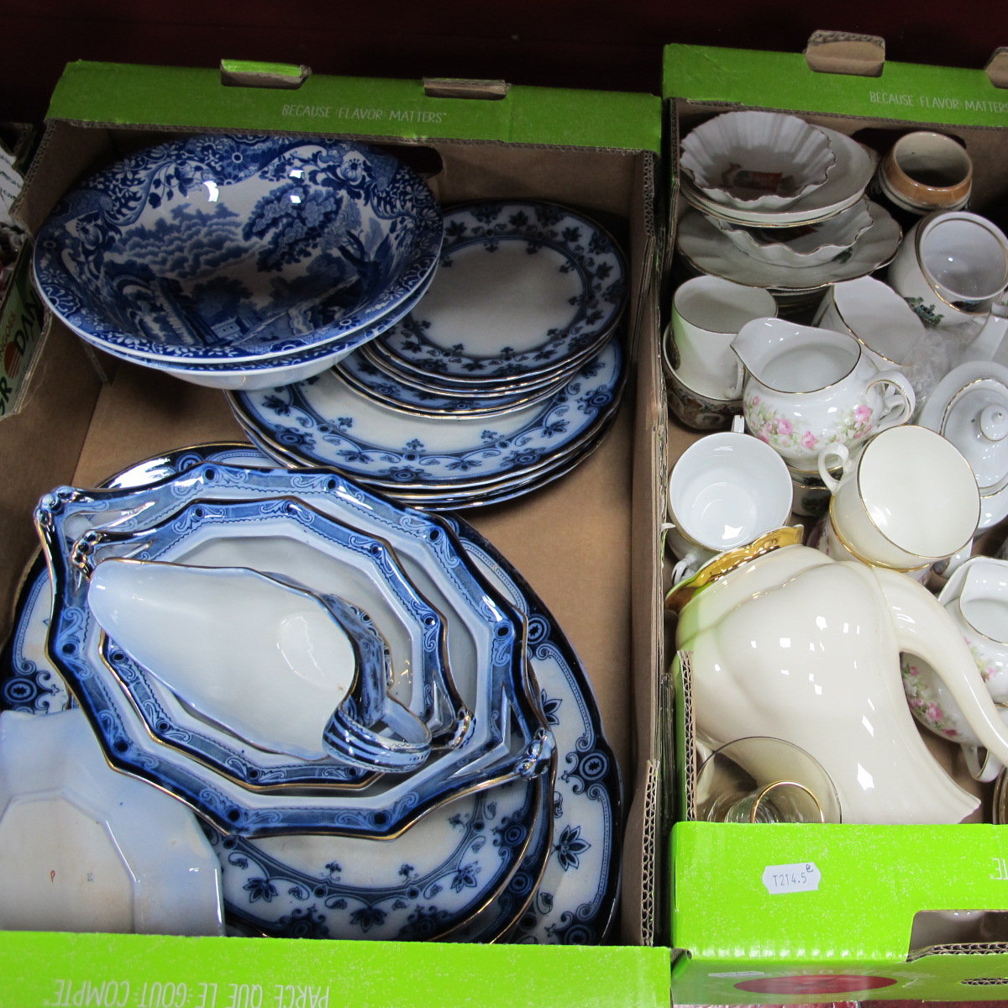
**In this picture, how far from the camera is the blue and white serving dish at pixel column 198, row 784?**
About 0.660 metres.

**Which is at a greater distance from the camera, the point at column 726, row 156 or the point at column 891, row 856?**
The more distant is the point at column 726, row 156.

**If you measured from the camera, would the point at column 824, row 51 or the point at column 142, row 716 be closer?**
The point at column 142, row 716, I think.

